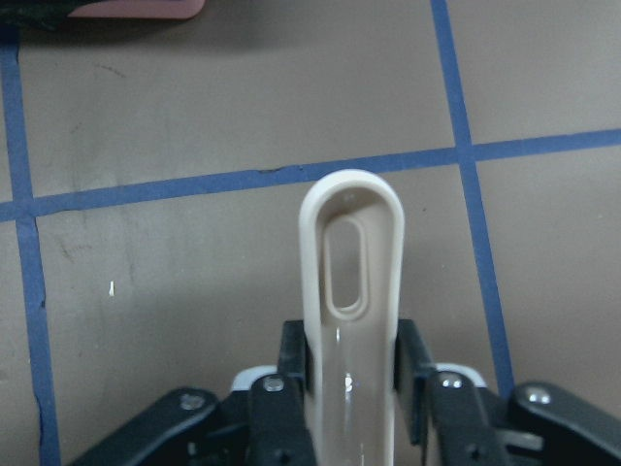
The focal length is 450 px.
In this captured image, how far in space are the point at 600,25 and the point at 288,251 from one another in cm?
23.3

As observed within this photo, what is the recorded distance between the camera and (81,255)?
235 mm

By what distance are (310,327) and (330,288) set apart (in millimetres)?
23

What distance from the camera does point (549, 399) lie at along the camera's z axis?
0.101 metres

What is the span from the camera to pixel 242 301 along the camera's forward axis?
0.239 m

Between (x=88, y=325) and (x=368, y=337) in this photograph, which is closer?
(x=368, y=337)

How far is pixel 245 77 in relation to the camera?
25.2cm

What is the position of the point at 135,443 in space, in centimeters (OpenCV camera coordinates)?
(-3.5, 4.1, 8.8)

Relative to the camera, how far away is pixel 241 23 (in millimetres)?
255

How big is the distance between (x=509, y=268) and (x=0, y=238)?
271 millimetres

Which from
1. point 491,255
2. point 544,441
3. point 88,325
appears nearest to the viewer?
point 544,441

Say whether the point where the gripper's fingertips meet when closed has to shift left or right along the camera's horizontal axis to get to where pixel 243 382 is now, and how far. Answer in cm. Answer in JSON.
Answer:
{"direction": "left", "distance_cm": 3.1}

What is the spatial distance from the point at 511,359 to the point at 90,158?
25.1 centimetres

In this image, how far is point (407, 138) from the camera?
256 mm

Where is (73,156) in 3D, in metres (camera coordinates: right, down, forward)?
(-0.130, -0.040, 0.240)

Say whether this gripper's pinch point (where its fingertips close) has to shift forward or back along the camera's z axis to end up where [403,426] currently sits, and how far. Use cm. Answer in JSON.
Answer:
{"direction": "forward", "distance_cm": 7.8}

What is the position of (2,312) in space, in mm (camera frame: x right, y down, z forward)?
(-160, 41, 228)

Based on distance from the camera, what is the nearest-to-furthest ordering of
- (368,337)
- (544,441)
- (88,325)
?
(544,441) → (368,337) → (88,325)

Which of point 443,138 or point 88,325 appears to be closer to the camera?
point 88,325

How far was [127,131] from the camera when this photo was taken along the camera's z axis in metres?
0.243

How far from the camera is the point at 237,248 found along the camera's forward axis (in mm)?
241

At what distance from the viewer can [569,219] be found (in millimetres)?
258

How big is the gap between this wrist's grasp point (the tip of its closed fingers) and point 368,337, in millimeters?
7

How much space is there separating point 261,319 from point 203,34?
161mm

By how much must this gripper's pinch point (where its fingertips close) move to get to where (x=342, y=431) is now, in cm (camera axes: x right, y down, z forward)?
(-0.3, 3.3, 0.4)

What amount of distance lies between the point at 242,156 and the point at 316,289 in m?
0.128

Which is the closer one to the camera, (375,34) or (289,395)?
(289,395)
